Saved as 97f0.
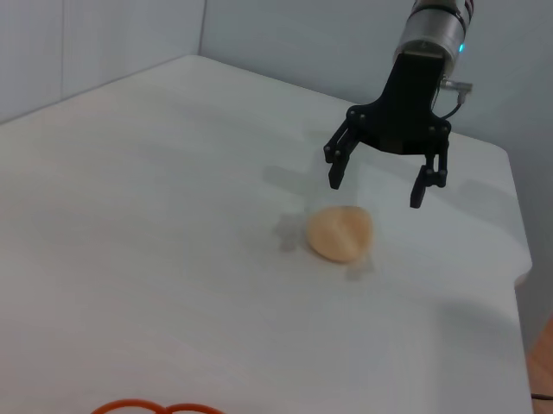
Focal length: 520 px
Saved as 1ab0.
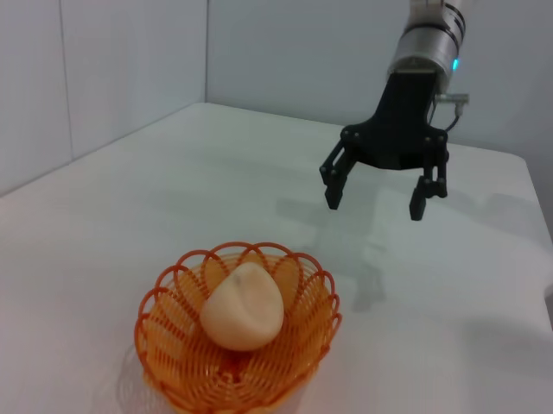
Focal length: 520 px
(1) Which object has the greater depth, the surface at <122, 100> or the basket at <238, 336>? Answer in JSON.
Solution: {"answer": "surface at <122, 100>"}
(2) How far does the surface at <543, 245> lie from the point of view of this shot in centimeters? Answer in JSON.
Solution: {"answer_cm": 59.9}
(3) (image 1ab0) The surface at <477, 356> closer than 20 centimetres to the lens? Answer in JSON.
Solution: {"answer": false}
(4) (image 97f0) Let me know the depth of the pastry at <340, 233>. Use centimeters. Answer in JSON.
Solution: {"answer_cm": 49.2}
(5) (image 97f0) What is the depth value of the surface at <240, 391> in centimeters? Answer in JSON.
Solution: {"answer_cm": 34.2}
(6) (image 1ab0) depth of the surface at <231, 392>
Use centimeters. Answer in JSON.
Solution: {"answer_cm": 34.5}
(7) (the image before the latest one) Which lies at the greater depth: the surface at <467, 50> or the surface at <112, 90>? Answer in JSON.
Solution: {"answer": "surface at <467, 50>"}
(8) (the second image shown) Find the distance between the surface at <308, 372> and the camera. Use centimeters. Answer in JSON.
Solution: {"answer_cm": 33.1}
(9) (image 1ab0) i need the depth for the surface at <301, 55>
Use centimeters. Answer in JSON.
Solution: {"answer_cm": 91.0}
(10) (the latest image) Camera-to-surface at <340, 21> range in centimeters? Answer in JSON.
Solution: {"answer_cm": 86.5}
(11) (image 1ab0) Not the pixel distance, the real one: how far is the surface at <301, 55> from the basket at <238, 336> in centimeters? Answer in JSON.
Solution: {"answer_cm": 65.8}
